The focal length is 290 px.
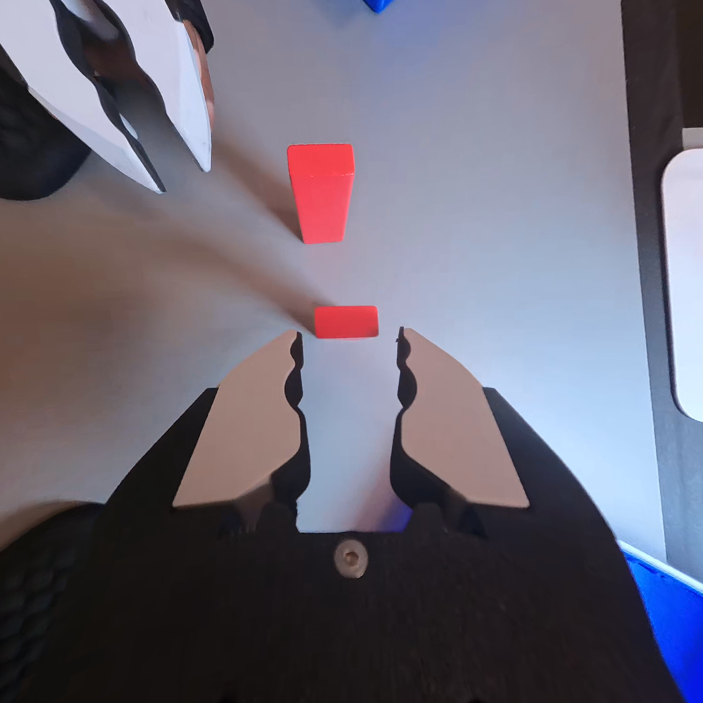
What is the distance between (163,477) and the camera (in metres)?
0.067

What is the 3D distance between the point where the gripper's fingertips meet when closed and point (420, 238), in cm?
12.8

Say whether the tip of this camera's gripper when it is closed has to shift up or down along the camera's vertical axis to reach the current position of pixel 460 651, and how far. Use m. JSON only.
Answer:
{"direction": "down", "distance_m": 0.049}

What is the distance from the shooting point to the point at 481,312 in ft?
0.770

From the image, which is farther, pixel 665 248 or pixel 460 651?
pixel 665 248

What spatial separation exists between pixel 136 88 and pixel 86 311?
0.162m

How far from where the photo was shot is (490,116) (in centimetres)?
23.1

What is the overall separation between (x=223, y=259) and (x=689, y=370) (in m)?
0.387

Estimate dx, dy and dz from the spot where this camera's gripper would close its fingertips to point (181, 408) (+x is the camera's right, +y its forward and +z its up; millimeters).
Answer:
(-125, 73, -50)

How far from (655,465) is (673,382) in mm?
72

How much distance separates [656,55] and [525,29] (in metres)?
0.114

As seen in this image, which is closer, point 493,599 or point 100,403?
point 493,599

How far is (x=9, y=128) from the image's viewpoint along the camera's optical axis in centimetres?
18.5

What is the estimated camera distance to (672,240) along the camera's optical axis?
0.242 meters

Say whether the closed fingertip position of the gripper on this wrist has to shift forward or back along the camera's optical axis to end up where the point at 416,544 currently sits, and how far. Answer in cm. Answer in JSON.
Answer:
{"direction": "back", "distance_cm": 9.3}

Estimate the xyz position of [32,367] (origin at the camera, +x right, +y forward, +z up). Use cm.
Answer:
(-22.4, 20.7, -1.1)

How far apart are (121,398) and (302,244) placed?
0.569 ft

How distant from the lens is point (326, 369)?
22.6cm

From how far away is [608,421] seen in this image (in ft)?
0.808

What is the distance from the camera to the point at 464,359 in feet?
0.770

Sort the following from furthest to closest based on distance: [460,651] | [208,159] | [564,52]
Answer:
[564,52], [208,159], [460,651]

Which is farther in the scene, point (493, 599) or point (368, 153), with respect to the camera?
point (368, 153)

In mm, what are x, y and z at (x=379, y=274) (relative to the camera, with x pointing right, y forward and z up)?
(22, 227, 60)

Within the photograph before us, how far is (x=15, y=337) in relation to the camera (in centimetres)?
20.6

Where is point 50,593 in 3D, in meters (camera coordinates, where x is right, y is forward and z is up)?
(-0.196, 0.192, -0.158)

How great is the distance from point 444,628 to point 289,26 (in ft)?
1.095

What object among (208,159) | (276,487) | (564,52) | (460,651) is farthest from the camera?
(564,52)
